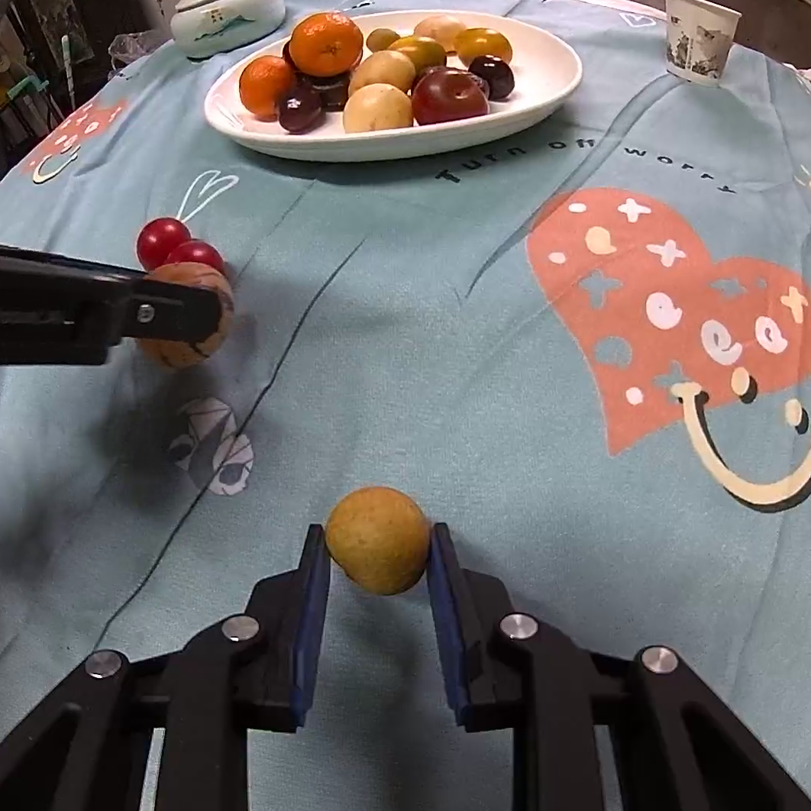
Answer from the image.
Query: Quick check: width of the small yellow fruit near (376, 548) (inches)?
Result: 1
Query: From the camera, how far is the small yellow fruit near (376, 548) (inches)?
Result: 4
